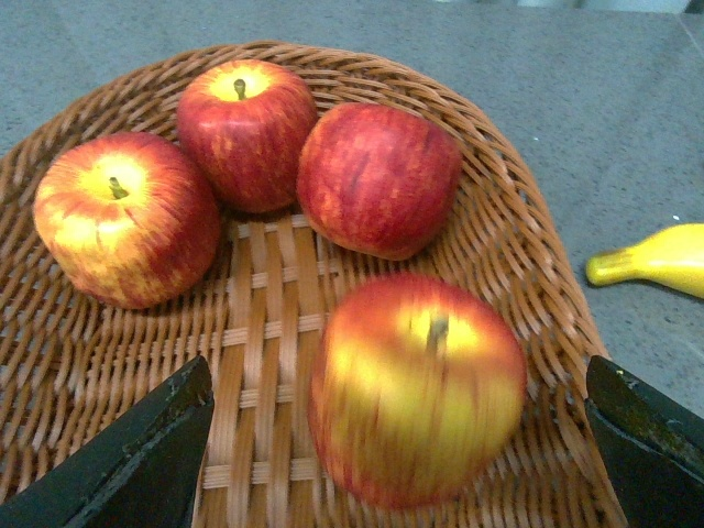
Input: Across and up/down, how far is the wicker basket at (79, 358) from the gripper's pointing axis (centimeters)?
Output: 13 centimeters left, then 6 centimeters down
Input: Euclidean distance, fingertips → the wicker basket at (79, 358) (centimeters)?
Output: Approximately 16 centimeters
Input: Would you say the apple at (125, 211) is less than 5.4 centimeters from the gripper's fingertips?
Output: Nope
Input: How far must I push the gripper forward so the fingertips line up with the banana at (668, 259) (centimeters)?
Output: Approximately 12 centimeters
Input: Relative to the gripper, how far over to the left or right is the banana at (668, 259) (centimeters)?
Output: 15 centimeters right
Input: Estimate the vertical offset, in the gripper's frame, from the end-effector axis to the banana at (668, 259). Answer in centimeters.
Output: 4 centimeters down
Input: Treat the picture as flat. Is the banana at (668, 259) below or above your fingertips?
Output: Above
